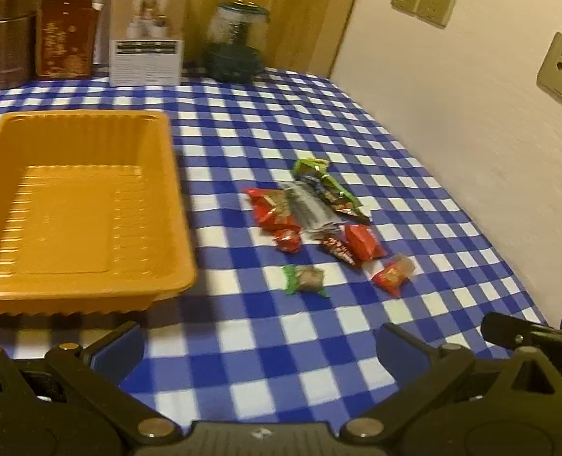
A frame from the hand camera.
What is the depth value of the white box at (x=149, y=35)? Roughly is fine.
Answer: It's roughly 21 inches from the lens.
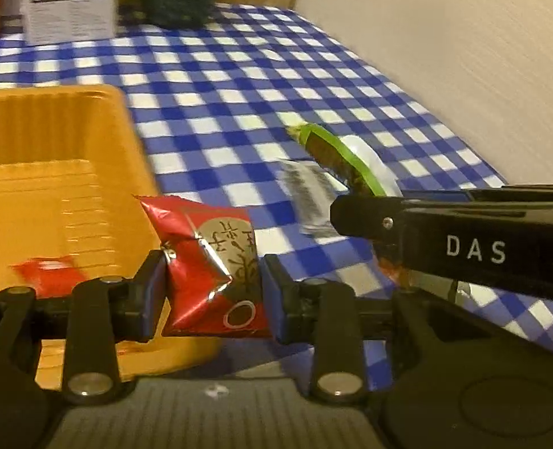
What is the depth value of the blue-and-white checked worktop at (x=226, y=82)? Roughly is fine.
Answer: It's roughly 20 inches from the lens.
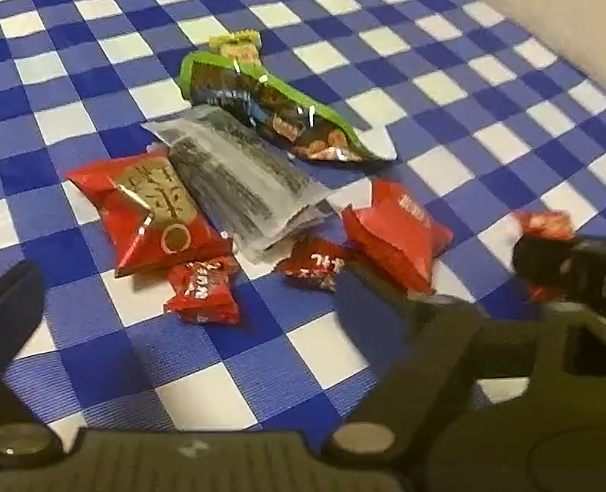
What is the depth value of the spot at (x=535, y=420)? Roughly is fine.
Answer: It's roughly 3 inches from the lens.
